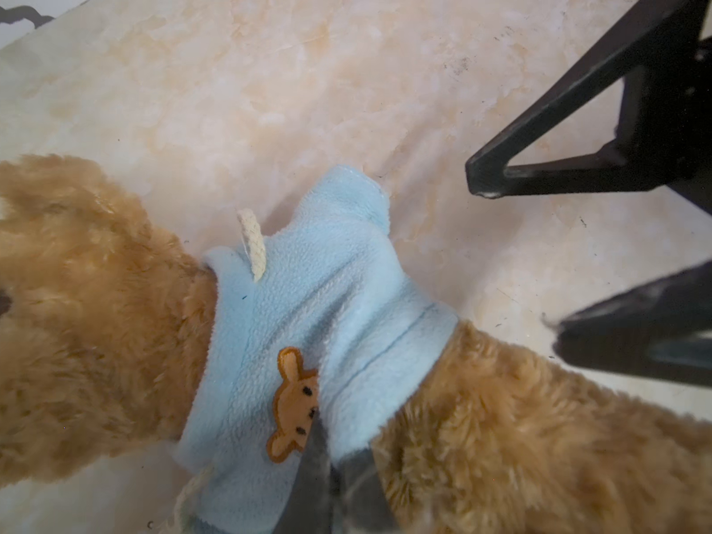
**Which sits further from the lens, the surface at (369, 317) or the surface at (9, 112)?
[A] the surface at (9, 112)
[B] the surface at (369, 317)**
A

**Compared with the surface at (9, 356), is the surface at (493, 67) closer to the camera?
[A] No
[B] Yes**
A

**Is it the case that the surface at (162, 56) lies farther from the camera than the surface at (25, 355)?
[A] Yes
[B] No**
A

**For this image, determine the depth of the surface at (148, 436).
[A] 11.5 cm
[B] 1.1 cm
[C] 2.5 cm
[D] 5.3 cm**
A

